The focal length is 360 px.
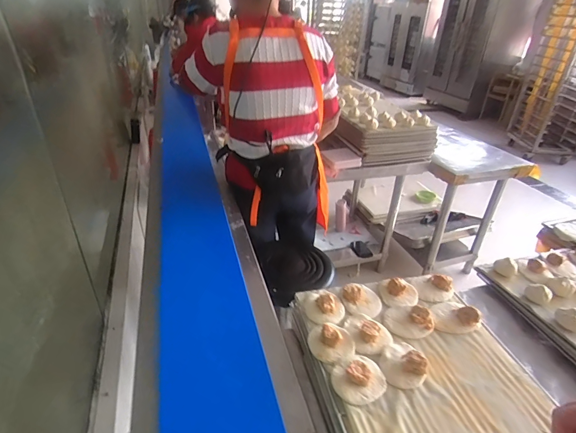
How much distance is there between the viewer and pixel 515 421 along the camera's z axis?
611 millimetres

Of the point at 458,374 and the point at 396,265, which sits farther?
the point at 396,265

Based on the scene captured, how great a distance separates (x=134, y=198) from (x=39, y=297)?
1.500 m

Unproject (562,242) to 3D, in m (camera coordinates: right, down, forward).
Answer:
(0.937, 0.089, 1.214)

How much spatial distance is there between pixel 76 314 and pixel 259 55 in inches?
42.04

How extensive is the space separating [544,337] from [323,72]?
96.0 cm

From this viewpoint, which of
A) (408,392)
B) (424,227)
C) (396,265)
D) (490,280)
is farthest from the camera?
(424,227)

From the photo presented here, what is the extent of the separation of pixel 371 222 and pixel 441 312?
1.590 metres

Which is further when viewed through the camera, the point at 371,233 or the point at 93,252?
the point at 371,233

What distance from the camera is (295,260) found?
1.285 metres

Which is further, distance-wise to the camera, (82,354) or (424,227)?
(424,227)

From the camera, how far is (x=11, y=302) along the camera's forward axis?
0.676m

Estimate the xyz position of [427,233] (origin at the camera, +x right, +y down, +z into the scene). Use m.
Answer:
(0.919, 0.111, 2.350)

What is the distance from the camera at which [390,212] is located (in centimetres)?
207.2

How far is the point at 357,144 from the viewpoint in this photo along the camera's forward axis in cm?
172.9

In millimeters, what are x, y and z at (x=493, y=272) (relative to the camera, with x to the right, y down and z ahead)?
(581, 158, 1008)

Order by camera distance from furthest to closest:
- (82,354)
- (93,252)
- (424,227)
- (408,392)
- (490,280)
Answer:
(424,227) > (93,252) > (82,354) > (490,280) > (408,392)

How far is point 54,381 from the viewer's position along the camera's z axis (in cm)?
104.4

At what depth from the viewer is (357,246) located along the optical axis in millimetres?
2162

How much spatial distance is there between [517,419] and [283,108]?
3.120 ft

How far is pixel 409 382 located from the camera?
66.1 centimetres

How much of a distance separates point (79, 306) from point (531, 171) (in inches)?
83.07

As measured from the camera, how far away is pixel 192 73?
122.6cm
